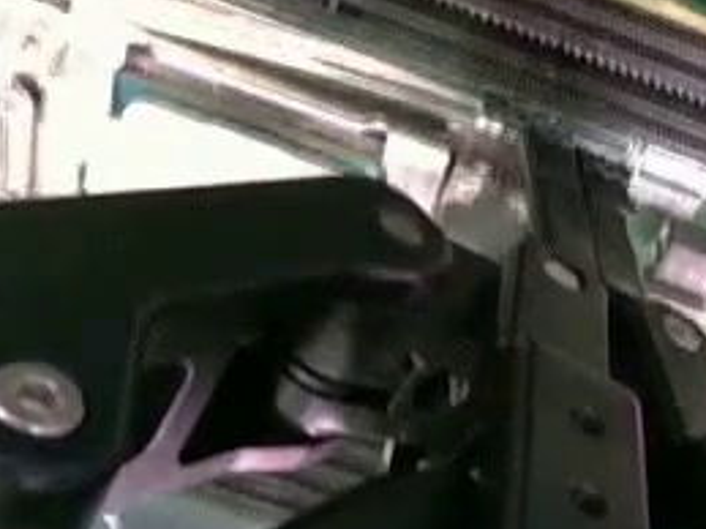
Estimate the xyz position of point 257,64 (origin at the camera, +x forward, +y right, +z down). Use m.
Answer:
(0.157, -0.013, -0.029)

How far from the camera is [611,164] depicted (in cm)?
15.5

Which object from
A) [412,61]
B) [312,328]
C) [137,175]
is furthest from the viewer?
[137,175]

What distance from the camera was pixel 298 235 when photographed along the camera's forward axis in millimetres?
104

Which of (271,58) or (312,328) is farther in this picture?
(271,58)

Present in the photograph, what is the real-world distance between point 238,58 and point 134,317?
0.079 m

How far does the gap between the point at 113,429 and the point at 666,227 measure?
10.8cm

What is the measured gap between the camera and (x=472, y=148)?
157 mm

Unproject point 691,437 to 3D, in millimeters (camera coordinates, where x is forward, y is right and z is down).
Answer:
(101, 32, 17)

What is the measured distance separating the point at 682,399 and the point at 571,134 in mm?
56

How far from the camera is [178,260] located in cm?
9.4

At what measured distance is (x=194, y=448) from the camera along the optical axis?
10.2cm

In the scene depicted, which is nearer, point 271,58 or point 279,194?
point 279,194

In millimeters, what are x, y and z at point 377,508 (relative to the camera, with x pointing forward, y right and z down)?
(82, 2, 18)

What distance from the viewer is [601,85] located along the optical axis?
0.472 ft

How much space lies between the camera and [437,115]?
15.7 cm

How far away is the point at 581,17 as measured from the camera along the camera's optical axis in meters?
0.137

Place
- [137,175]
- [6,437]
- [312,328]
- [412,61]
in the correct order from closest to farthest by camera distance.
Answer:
[6,437], [312,328], [412,61], [137,175]

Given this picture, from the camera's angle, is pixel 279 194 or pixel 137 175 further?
pixel 137 175

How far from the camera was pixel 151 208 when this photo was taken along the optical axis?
0.098 metres

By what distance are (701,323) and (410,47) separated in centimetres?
6.6
